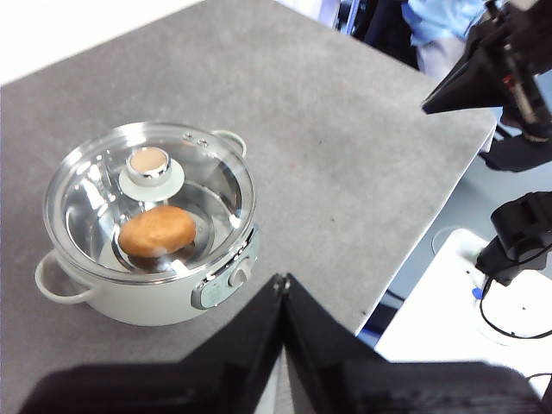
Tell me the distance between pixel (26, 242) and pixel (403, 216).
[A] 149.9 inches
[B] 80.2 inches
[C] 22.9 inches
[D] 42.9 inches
C
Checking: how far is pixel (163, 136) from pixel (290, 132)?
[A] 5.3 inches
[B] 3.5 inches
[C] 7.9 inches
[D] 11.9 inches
D
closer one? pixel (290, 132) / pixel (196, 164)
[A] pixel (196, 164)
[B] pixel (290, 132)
A
